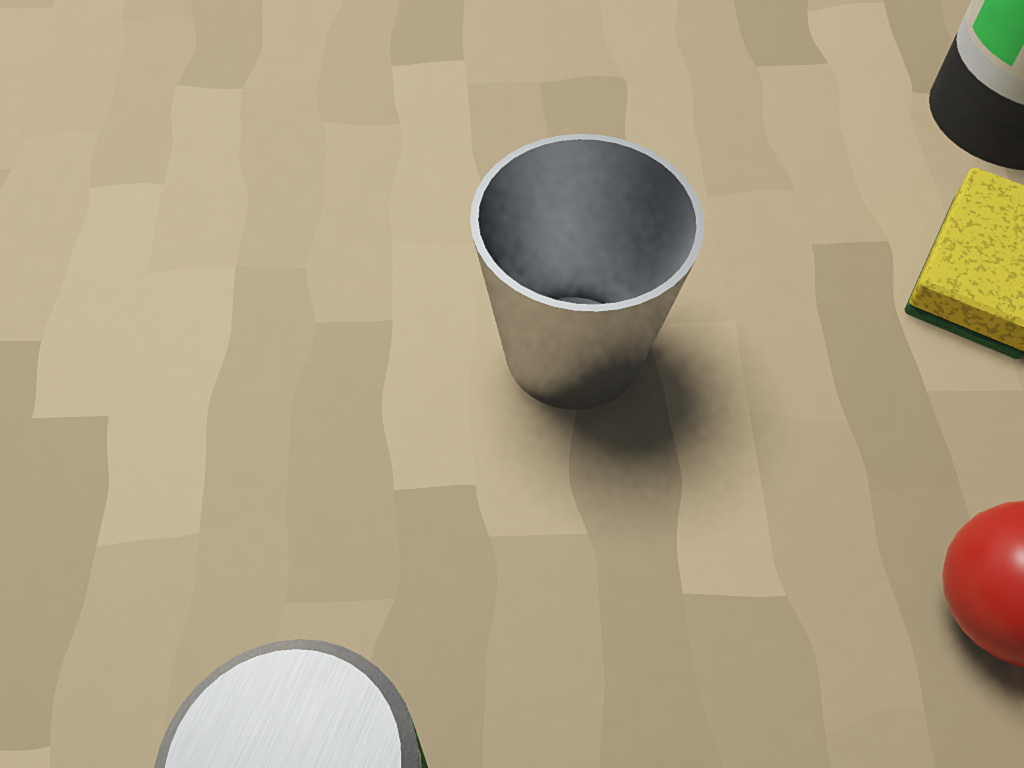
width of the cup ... 85 mm.
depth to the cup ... 445 mm.
